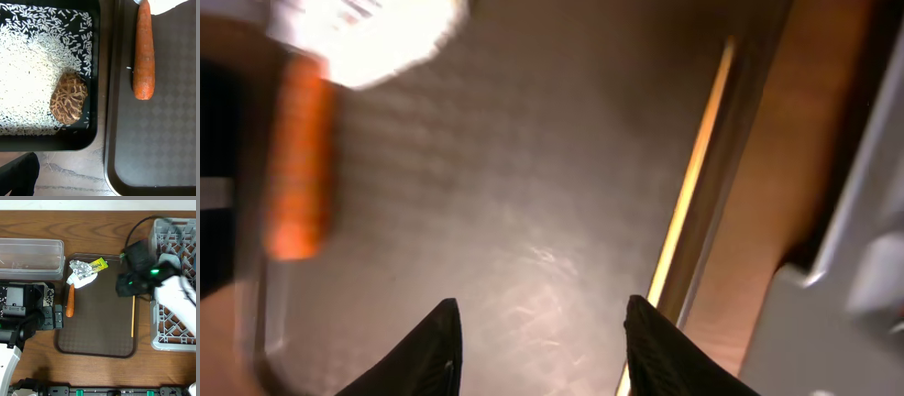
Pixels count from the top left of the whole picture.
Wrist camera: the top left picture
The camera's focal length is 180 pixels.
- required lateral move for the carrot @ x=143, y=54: right
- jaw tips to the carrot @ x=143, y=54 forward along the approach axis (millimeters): 155
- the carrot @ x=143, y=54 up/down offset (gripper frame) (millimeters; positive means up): +23
